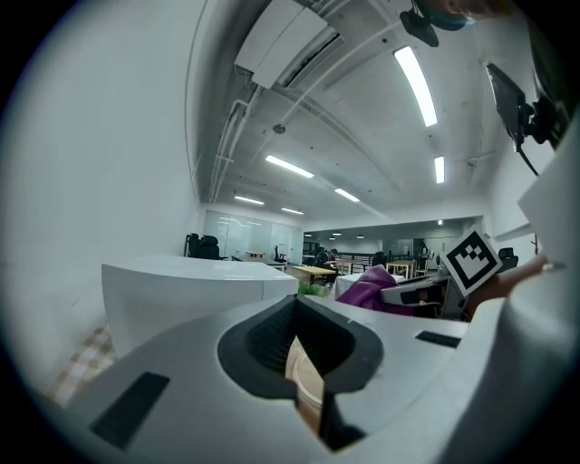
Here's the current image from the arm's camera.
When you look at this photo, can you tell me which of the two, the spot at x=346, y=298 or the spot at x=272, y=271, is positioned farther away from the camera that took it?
The spot at x=272, y=271 is more distant.
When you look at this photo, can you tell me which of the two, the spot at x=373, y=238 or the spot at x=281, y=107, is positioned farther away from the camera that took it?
The spot at x=373, y=238 is more distant.
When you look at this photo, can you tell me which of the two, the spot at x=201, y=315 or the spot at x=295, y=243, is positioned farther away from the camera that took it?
The spot at x=295, y=243 is more distant.
